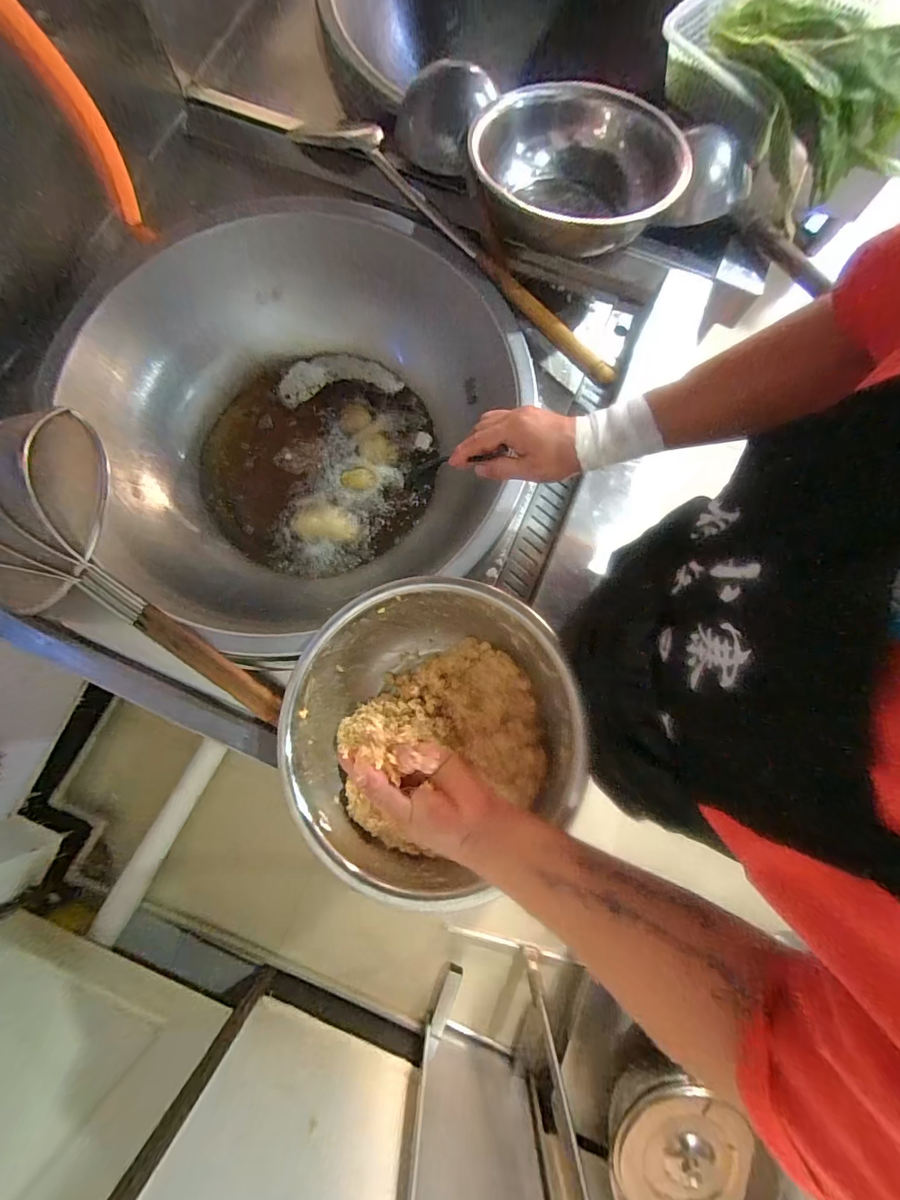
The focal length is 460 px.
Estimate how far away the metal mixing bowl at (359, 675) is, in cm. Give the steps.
Endpoints: (431, 578), (431, 912)
Real size: about 43.3 cm
Size in pixels = 912 - 578 = 334 px
Distance = focal length * real size / size in pixels = 460 * 43.3 / 334 = 59.6 cm
